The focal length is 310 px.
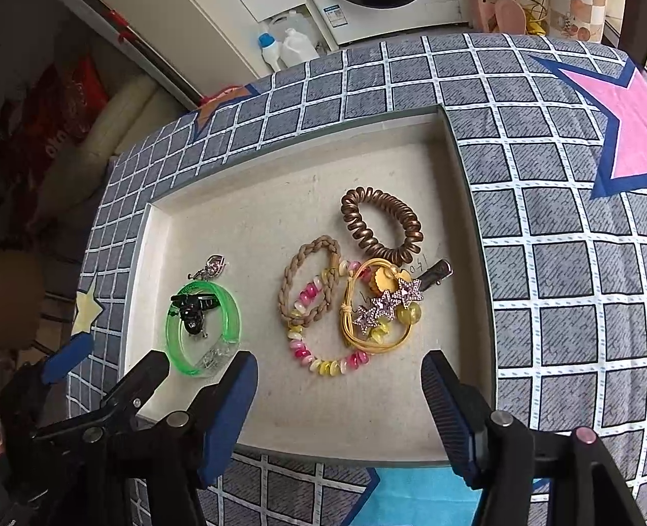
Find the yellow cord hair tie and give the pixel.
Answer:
(371, 343)

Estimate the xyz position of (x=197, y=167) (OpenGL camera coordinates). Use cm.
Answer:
(-14.3, 10.9, -32.3)

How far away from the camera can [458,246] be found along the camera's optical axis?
17.5 centimetres

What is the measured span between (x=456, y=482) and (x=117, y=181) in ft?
1.895

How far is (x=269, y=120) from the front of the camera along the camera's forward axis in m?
0.296

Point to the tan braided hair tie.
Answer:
(295, 286)

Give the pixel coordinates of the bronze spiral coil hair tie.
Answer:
(381, 225)

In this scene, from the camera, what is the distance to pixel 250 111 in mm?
313

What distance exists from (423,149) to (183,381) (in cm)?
26.6

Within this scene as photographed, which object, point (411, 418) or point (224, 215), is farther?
point (224, 215)

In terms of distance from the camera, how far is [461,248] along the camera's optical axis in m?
0.174

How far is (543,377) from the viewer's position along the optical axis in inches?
5.27

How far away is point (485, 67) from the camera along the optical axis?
0.690ft

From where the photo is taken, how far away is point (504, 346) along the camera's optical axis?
15.0 cm

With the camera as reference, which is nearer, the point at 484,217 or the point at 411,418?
the point at 411,418

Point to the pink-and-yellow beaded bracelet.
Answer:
[326, 353]

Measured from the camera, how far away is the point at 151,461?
0.201 ft

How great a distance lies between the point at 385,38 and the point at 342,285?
4.353ft

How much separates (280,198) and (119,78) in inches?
55.90

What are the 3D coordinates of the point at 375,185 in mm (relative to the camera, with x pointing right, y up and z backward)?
(36, 55, -215)

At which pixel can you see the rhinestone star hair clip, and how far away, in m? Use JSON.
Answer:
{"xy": [391, 302], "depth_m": 0.167}

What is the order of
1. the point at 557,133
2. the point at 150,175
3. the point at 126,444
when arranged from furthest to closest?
the point at 150,175
the point at 557,133
the point at 126,444
